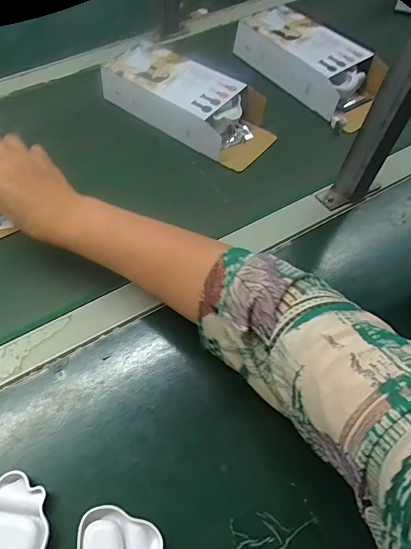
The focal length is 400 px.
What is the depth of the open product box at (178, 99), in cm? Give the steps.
Opposite edges: (111, 60), (272, 144)
True size ≈ 25.2 cm
Apparent size = √((272 - 111)² + (144 - 60)²) = 182 px
Depth = focal length × true size / apparent size = 400 × 25.2 / 182 = 55.4 cm
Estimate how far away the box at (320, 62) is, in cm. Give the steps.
Opposite edges: (237, 27), (373, 100)
True size ≈ 22.8 cm
Apparent size = √((373 - 237)² + (100 - 27)²) = 154 px
Depth = focal length × true size / apparent size = 400 × 22.8 / 154 = 59.2 cm
